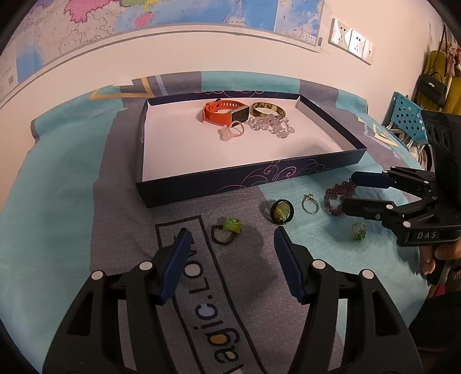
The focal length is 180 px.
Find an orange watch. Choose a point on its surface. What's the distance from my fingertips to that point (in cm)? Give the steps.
Where the fingertips would meet: at (231, 231), depth ≈ 13.1 cm
Orange watch: at (239, 112), depth ≈ 23.1 cm
Ahead = object depth − fingertip depth = 23.1 − 13.1 = 10.0 cm
Right of the fingertips ≈ 1.0 cm
Down from the fingertips ≈ -13.6 cm
Straight-line distance = √(ahead² + right² + down²) = √(10.0² + 1.0² + (-13.6)²) = 16.9 cm
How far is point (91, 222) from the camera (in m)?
0.122
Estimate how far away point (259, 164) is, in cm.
14.8
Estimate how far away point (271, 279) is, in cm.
11.5
